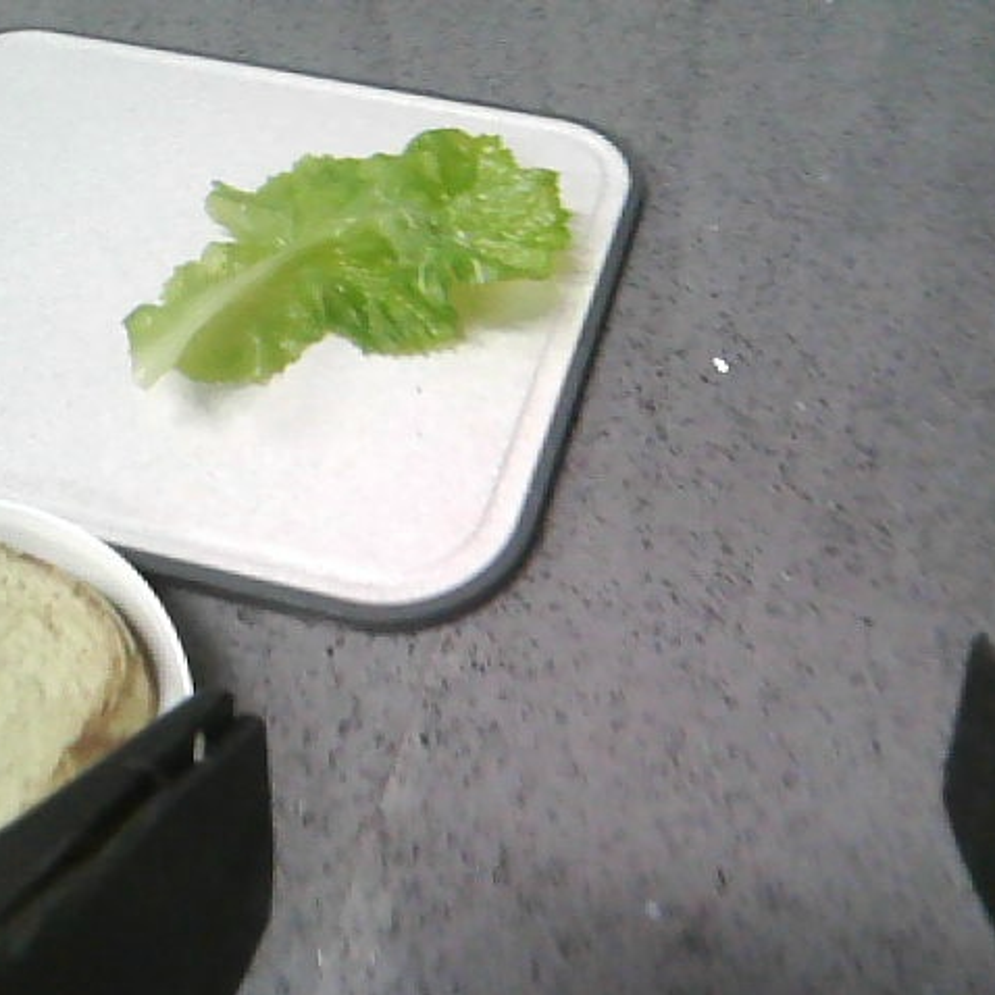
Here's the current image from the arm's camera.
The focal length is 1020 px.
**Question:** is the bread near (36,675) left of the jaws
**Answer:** yes

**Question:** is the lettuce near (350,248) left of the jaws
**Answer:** yes

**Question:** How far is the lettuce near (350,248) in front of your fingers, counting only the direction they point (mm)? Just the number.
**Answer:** 266

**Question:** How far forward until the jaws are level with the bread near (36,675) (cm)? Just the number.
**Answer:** 12.3

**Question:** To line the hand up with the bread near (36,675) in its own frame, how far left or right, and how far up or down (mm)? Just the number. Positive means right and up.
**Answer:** (-139, -65)

